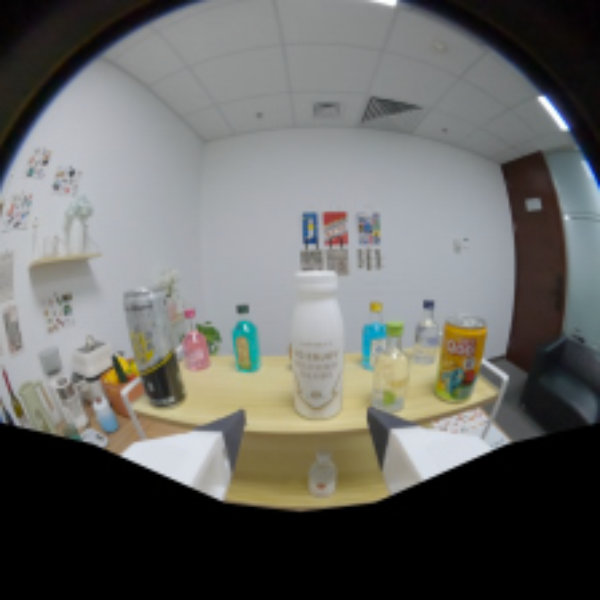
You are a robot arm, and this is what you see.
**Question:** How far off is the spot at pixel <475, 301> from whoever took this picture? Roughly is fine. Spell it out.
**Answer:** Two hundred one centimetres.

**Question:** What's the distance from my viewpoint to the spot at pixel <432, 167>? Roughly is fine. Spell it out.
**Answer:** One hundred eighty centimetres.

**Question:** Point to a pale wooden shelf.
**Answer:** <269, 408>

